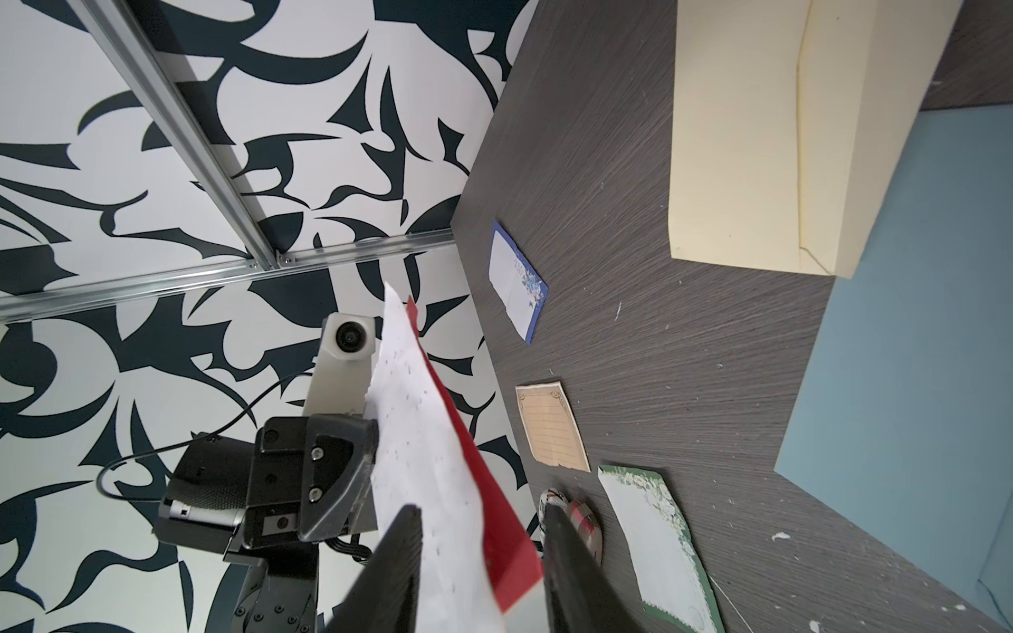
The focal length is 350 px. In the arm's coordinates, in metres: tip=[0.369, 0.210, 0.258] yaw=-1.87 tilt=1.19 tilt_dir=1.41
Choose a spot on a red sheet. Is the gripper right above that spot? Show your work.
Red sheet: pixel (465, 466)
Going straight down, the gripper lands at: (955, 324)
Error right in the image ≈ -0.020 m
Error up in the image ≈ -0.003 m
Image right, in the arm's axes = (cos(yaw), sin(yaw)) = (cos(-1.87), sin(-1.87)) = (-0.295, -0.956)
Image up, in the arm's axes = (-sin(yaw), cos(yaw)) = (0.956, -0.295)
Move = error right × image right + error up × image up = -0.020 × (-0.295, -0.956) + (-0.003) × (0.956, -0.295) = (0.003, 0.020) m
Goal = tip + move = (0.369, 0.210) + (0.003, 0.020) = (0.372, 0.230) m
Distance to move = √(0.003² + 0.020²) = 0.02022 m
Lined up (within 0.02 m)? 0.02022 ≥ 0.02, so no
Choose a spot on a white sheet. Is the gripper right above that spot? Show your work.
White sheet: pixel (421, 439)
Going straight down, the gripper lands at: (955, 324)
Error right in the image ≈ -0.045 m
Error up in the image ≈ -0.016 m
Image right, in the arm's axes = (cos(yaw), sin(yaw)) = (cos(-1.87), sin(-1.87)) = (-0.295, -0.956)
Image up, in the arm's axes = (-sin(yaw), cos(yaw)) = (0.956, -0.295)
Move = error right × image right + error up × image up = -0.045 × (-0.295, -0.956) + (-0.016) × (0.956, -0.295) = (-0.002, 0.048) m
Goal = tip + move = (0.369, 0.210) + (-0.002, 0.048) = (0.367, 0.258) m
Distance to move = √((-0.002)² + 0.048²) = 0.048 m
Lined up (within 0.02 m)? 0.048 ≥ 0.02, so no
